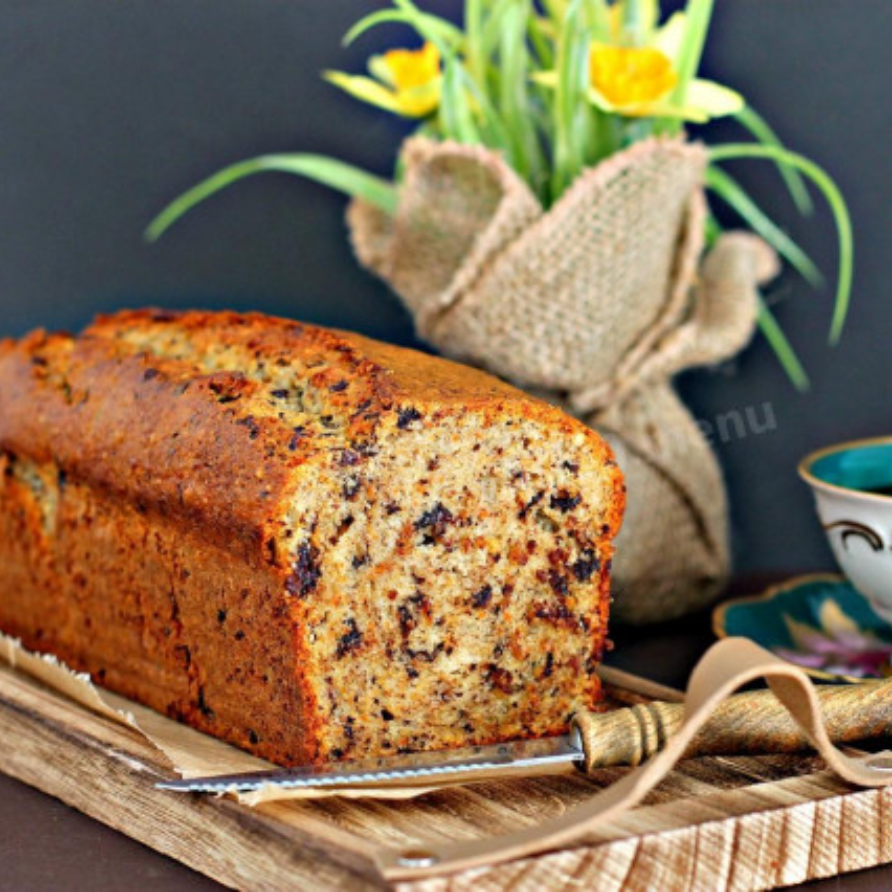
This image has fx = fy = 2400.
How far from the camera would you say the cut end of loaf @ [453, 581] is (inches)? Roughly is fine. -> 23 inches.
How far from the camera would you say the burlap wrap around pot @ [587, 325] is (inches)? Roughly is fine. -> 27 inches.
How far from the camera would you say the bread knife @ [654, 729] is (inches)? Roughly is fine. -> 22 inches.
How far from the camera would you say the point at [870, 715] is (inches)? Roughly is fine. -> 23 inches.
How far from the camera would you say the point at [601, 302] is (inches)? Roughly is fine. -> 27 inches.
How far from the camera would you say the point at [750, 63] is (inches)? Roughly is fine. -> 31 inches.
